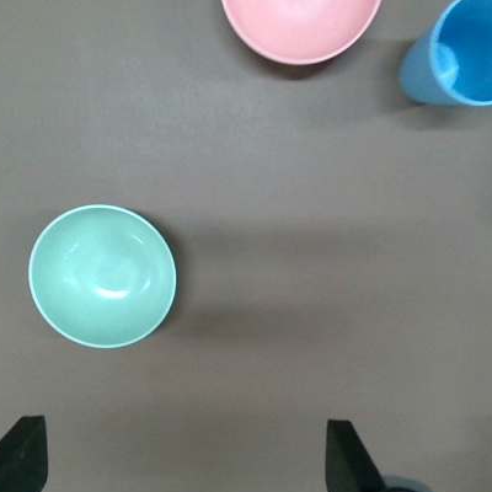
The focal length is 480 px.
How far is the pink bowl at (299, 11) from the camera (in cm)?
39.7
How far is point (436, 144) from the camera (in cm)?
45.7
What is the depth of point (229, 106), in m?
0.452
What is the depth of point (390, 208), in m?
0.470
